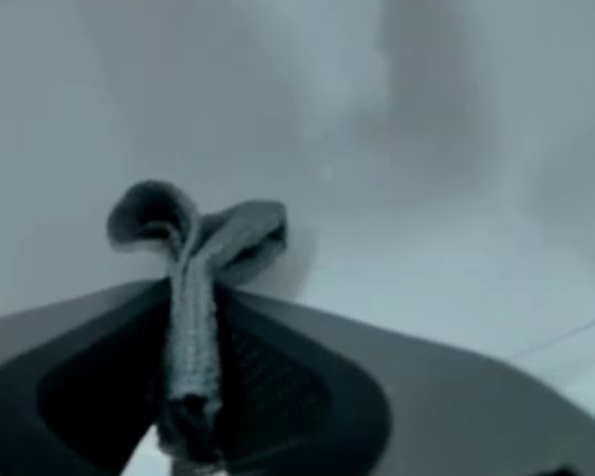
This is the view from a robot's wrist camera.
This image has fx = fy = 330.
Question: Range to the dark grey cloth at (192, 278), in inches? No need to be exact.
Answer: 4

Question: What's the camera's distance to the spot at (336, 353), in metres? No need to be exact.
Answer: 0.08

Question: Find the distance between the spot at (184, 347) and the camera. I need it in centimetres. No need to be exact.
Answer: 10

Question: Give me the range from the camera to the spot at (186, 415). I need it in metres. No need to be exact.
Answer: 0.10

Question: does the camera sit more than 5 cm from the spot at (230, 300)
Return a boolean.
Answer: True

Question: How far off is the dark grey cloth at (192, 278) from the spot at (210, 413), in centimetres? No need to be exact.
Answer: 4

